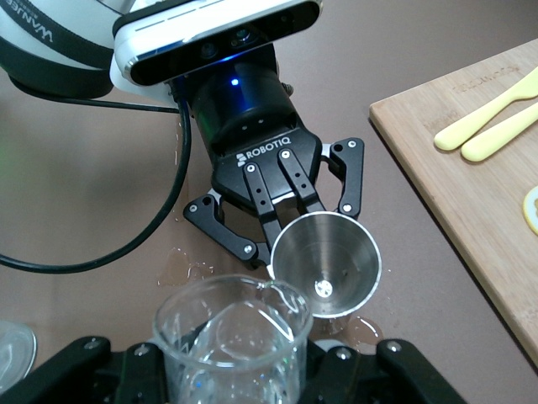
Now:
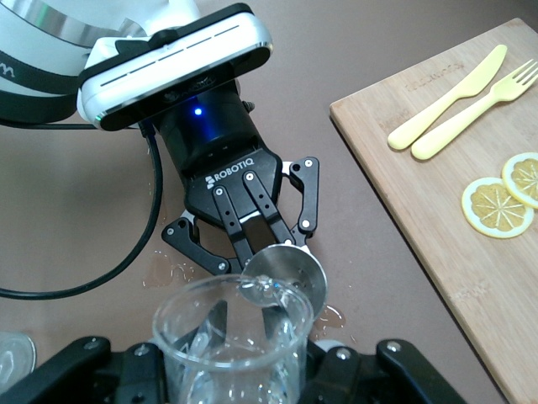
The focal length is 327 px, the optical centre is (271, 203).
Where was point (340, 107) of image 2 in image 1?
[380, 107]
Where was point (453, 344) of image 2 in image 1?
[519, 377]
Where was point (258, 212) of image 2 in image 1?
[293, 193]
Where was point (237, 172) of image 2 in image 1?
[272, 150]
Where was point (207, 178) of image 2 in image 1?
[238, 156]
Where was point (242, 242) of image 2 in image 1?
[273, 224]
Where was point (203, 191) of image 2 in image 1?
[233, 168]
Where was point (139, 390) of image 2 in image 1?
on the gripper
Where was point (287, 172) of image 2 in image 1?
[327, 154]
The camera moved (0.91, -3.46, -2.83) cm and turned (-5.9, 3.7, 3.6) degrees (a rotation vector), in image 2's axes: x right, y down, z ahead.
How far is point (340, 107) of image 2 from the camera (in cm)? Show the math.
In image 1: (380, 107)
Lens distortion: small
Without the rotation = (380, 107) rotated by (5.9, -3.7, -3.6) degrees = (353, 65)
Shift in y = 65 - 107 = -42 px
Pixels from centre = 65 - 203 = -138 px
Depth = (focal length × move down - pixels from centre × move ahead) / shift = (327 × (-3.46) - (-138) × (-2.83)) / (-42) = (-1131.42 - 390.54) / (-42) = -1521.96 / (-42) = 36.2 cm
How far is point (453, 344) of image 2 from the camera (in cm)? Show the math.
In image 1: (519, 377)
Lens distortion: small
Without the rotation = (519, 377) rotated by (5.9, -3.7, -3.6) degrees = (486, 316)
Shift in x = 486 - 453 = 33 px
Pixels from centre = 486 - 271 = 215 px
Depth = (focal length × move right - pixels from centre × move ahead) / shift = (327 × 0.91 - 215 × (-2.83)) / 33 = (297.57 - (-608.45)) / 33 = 906.02 / 33 = 27.5 cm
